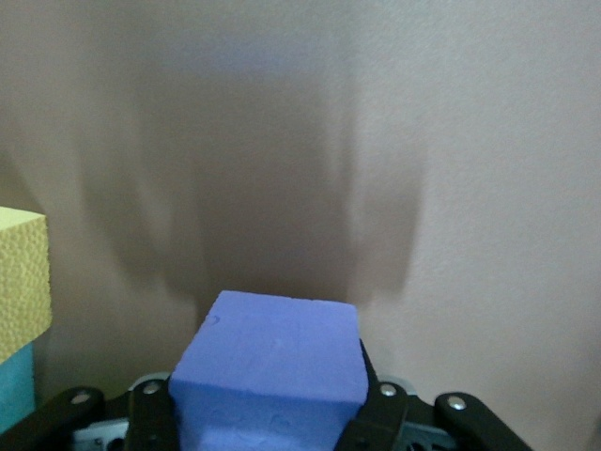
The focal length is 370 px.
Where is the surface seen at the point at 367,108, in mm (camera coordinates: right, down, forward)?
(25, -48, 143)

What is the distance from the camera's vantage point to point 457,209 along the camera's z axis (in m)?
0.15

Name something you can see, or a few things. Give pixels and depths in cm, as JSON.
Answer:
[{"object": "purple block", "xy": [272, 363], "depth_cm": 11.4}]

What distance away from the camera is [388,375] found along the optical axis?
6.91 inches

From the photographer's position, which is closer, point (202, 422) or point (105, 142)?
point (202, 422)

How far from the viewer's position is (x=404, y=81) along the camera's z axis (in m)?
0.14

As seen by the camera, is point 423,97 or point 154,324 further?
point 154,324

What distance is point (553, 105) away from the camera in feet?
0.46

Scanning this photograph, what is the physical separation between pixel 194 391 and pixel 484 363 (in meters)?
0.14

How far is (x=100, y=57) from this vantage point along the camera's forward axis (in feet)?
0.47

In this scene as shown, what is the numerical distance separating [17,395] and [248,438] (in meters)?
0.15

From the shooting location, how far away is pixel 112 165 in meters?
0.16

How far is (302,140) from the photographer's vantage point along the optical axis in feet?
0.49

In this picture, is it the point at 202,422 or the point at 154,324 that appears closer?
the point at 202,422

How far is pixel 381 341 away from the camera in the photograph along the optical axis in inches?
6.80

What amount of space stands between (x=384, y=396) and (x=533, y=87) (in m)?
0.12

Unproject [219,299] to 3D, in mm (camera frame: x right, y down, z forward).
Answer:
(-35, 29, 151)

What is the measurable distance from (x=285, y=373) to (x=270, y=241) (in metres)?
0.07
